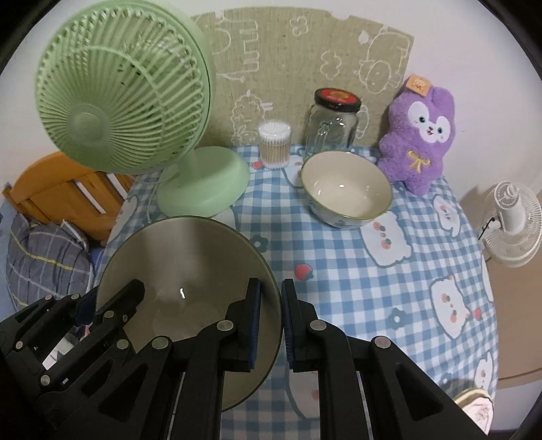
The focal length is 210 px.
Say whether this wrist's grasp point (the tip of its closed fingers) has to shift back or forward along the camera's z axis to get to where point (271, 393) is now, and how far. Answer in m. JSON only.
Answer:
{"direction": "forward", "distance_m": 0.051}

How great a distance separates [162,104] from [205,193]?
0.19 m

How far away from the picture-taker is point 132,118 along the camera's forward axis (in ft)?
0.39

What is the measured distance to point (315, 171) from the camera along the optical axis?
0.28 meters

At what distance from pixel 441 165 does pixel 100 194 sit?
835mm

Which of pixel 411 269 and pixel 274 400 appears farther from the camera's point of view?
pixel 411 269

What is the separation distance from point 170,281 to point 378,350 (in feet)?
0.49

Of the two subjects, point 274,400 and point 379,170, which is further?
point 379,170

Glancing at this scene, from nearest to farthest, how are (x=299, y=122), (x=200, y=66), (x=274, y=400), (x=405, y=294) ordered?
(x=200, y=66) → (x=274, y=400) → (x=405, y=294) → (x=299, y=122)

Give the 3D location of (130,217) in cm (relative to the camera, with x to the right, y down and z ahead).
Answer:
(-24.8, -2.6, 31.4)

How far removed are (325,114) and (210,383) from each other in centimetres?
31.5

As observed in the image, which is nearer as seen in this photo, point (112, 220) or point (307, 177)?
point (307, 177)

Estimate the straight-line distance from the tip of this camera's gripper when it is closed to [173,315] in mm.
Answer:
88

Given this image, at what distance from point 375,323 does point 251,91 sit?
40.1 centimetres

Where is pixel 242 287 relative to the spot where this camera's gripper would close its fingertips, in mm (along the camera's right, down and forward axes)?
(-20, 2, 11)

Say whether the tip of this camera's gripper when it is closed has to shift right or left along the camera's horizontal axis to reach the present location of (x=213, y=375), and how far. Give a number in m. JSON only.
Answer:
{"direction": "left", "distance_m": 0.018}

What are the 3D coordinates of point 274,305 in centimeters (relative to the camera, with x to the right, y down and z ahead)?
(0.3, 4.0, 11.1)

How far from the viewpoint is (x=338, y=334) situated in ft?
0.23

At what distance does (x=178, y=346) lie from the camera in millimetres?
69

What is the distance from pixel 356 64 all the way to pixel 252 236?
13.33 inches

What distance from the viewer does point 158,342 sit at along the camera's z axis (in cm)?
6.4

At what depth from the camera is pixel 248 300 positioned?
0.317ft

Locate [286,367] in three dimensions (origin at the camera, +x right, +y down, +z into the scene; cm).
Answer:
(1.9, 15.1, 19.8)

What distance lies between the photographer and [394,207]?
306 mm

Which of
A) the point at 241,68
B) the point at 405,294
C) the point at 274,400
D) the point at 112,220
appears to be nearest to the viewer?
the point at 274,400

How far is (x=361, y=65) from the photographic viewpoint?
0.24 meters

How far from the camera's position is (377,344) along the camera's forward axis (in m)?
0.06
